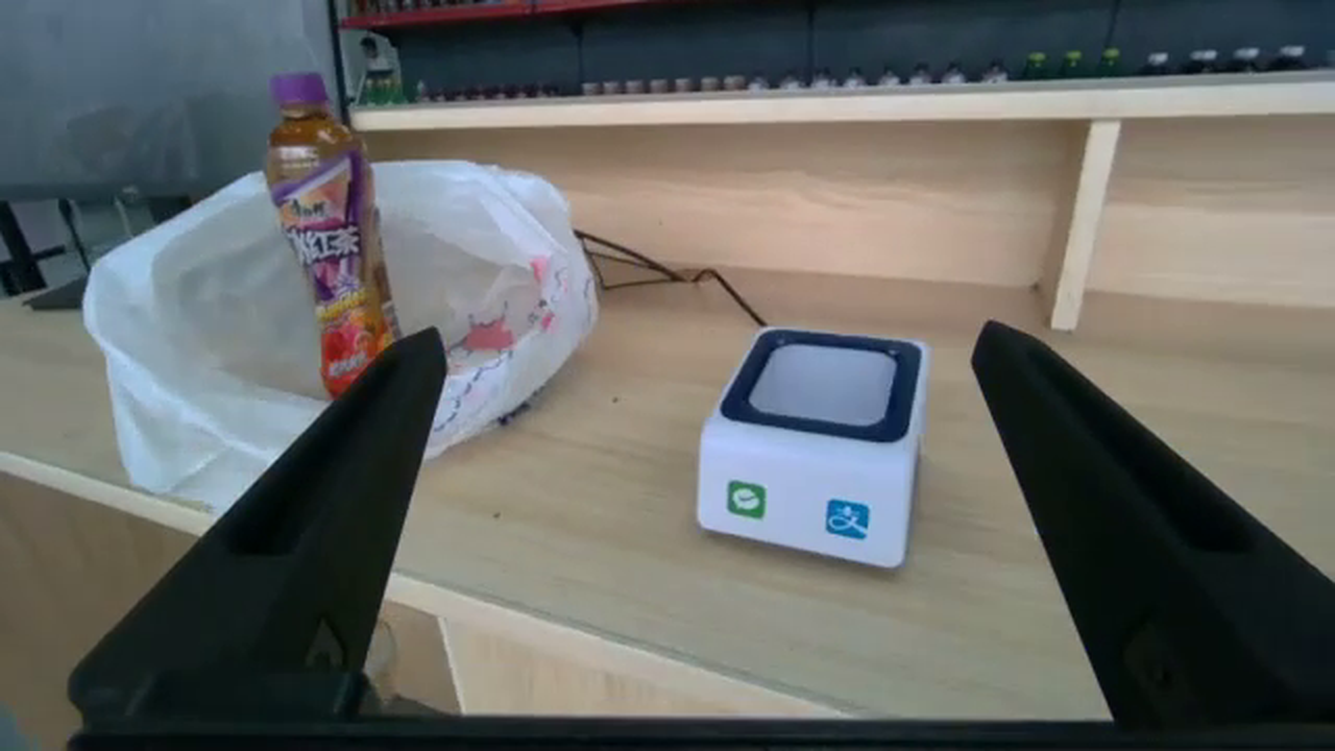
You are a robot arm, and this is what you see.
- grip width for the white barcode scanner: 0.092m.
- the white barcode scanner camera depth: 0.287m.
